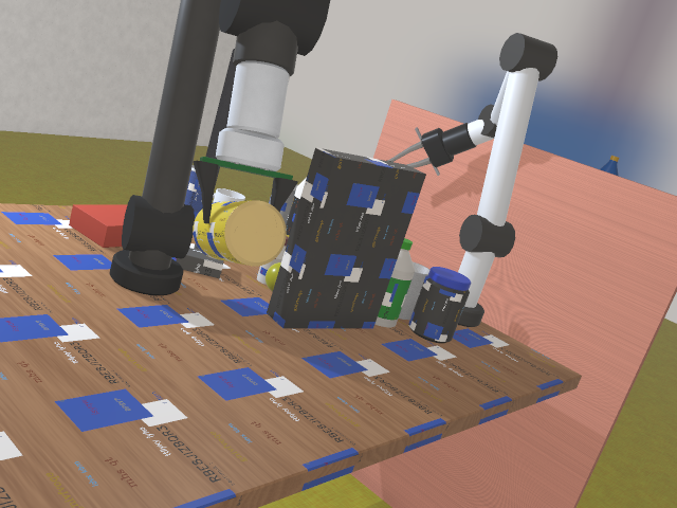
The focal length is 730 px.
How far off is the jar near column 439, row 305 from whoever took this picture? Answer in meters. Number only. Answer: 1.28
What's the distance from my viewpoint to the box near column 344, row 241? Answer in meters. Number only. Answer: 1.16
Am I right that point column 619, row 355 is closer to the camera than the can near column 241, row 232, or not? Answer: no
Point column 495, row 111 or point column 200, row 79, farther from camera? Answer: point column 495, row 111
Is point column 177, row 369 in front of point column 439, row 289, as seen from the camera? Answer: yes
What's the camera's distance to point column 542, row 72? Answer in meters. Number only. Answer: 1.41
